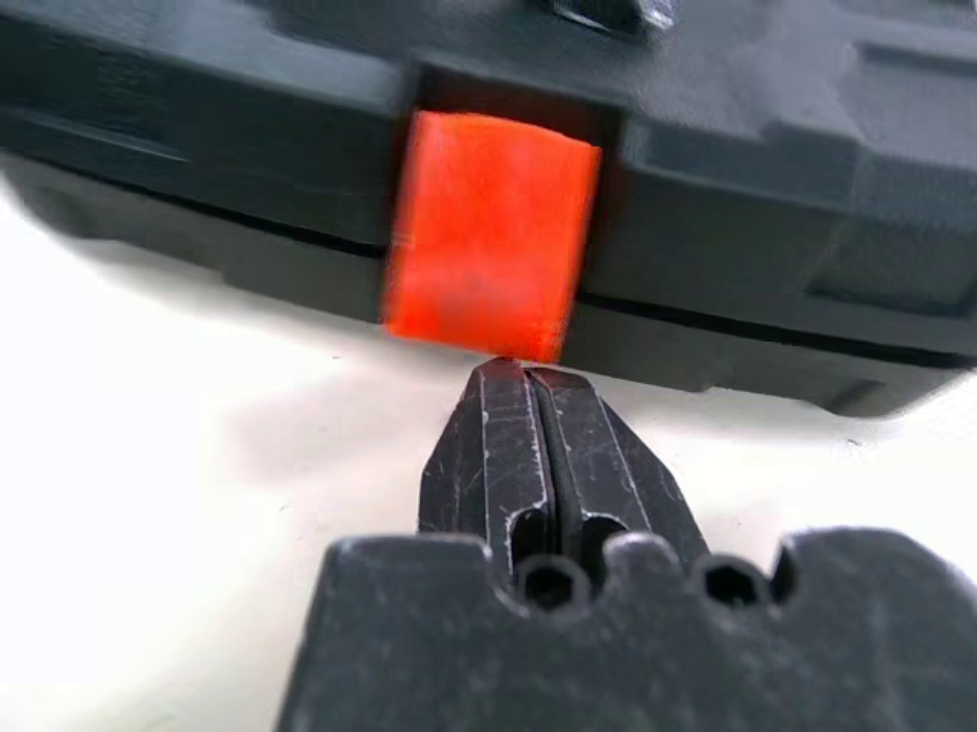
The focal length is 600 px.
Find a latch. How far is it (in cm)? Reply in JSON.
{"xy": [492, 238], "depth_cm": 9.2}
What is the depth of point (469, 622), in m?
0.038
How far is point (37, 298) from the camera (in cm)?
12.7
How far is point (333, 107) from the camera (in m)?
0.089
